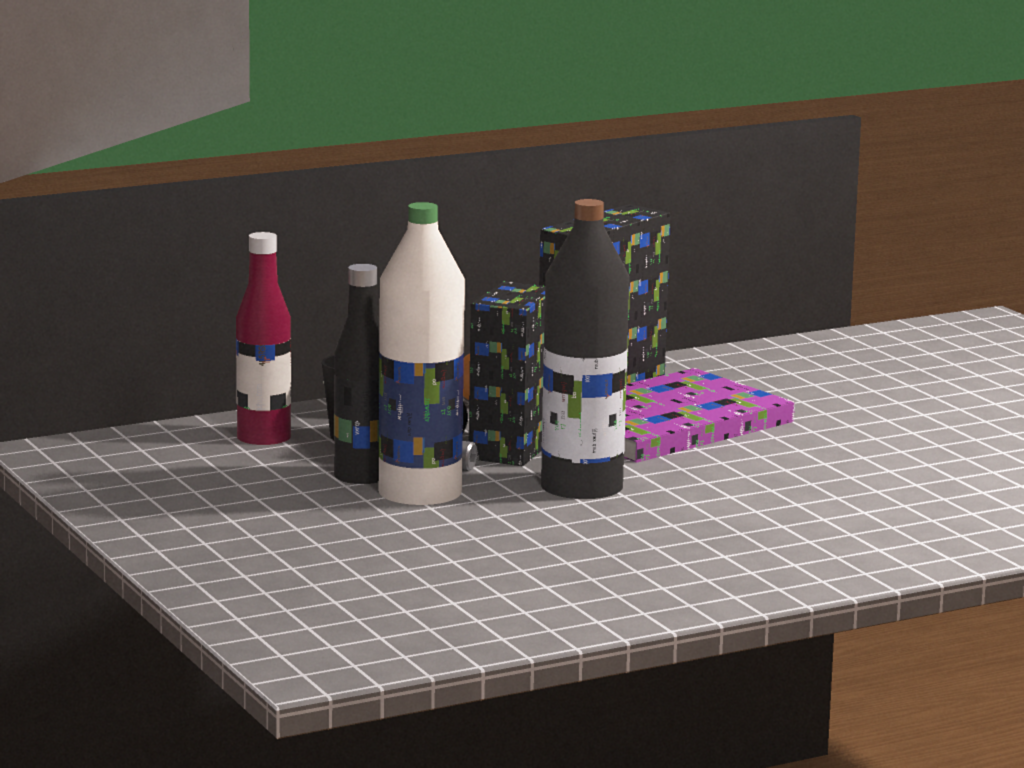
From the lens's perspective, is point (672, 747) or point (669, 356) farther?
point (672, 747)

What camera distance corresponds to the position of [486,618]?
2.913m

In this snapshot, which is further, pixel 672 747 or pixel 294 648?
pixel 672 747

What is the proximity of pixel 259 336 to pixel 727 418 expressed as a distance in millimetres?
531

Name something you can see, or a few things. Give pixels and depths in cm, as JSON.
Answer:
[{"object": "box", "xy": [507, 373], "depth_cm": 332.0}]

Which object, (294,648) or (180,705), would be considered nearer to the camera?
(294,648)

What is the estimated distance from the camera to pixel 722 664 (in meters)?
4.405

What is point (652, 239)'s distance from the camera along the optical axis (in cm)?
356.6

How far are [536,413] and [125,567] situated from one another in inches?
21.61

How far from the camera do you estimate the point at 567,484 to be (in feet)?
10.644

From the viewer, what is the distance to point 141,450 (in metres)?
3.374

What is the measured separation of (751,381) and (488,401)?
450mm

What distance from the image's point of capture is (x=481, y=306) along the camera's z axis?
3.310 m

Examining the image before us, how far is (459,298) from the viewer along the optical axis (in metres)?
3.178

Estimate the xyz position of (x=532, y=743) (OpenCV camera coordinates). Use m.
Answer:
(0.029, 0.501, 4.286)

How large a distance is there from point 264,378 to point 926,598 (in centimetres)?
79.9

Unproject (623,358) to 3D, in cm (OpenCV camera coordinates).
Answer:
(11.7, -2.7, 322.5)

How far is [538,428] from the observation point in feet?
11.077
